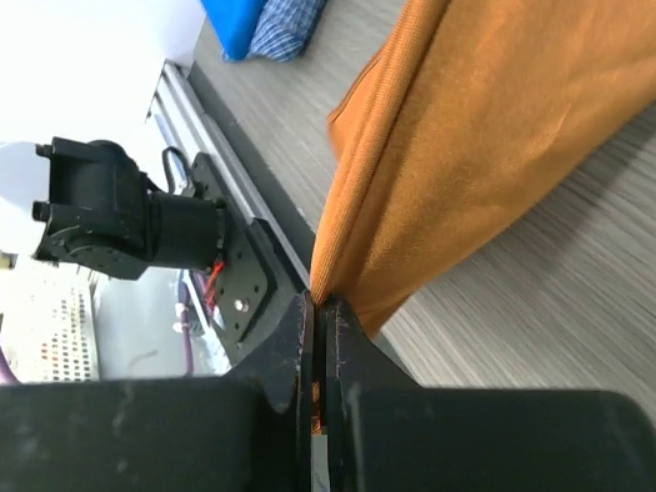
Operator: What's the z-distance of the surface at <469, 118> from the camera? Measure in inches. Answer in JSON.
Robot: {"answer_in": 5.8}
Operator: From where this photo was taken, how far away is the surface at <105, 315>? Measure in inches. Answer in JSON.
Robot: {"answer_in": 28.5}
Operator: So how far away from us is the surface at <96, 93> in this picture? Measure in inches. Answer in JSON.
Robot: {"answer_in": 24.3}
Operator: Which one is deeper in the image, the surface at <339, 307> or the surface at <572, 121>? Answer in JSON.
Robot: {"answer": "surface at <572, 121>"}
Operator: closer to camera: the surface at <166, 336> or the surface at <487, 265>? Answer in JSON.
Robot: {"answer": "surface at <487, 265>"}
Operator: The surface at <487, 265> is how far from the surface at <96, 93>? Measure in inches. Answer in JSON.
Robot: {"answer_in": 22.6}
